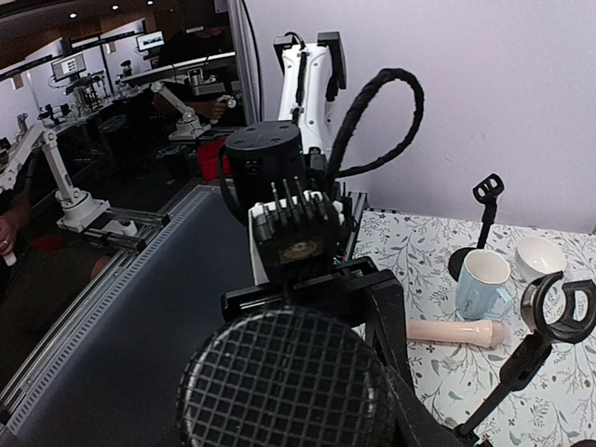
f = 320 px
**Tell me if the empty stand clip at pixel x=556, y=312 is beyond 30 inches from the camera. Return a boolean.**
False

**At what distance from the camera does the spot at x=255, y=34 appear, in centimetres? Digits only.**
68.6

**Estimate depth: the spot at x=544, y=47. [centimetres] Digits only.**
48.0

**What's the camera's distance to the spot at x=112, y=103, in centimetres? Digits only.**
295.9

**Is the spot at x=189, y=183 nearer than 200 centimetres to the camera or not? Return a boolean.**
True

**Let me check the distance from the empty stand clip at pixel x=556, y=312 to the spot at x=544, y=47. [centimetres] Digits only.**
56.1

